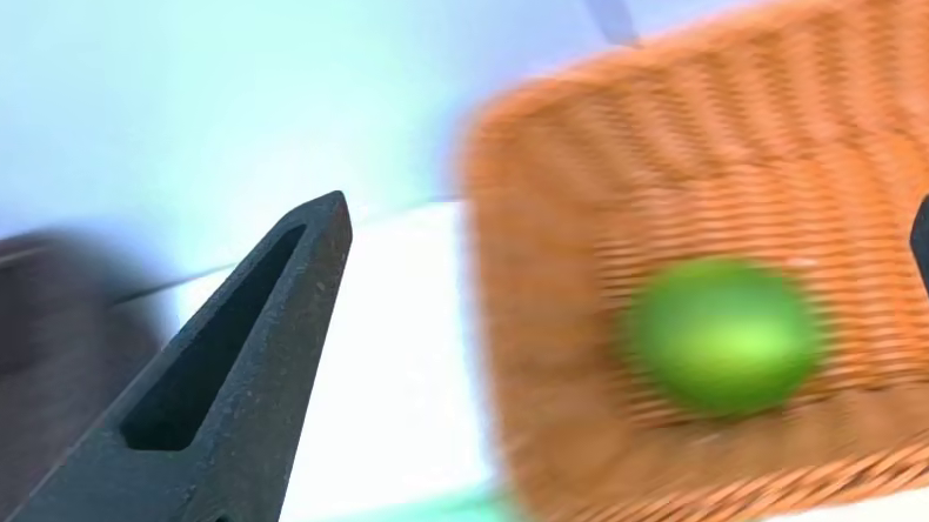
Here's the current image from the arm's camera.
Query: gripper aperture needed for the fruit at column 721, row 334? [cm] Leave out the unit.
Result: 8.5
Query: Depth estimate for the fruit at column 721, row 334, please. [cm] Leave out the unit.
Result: 30.2
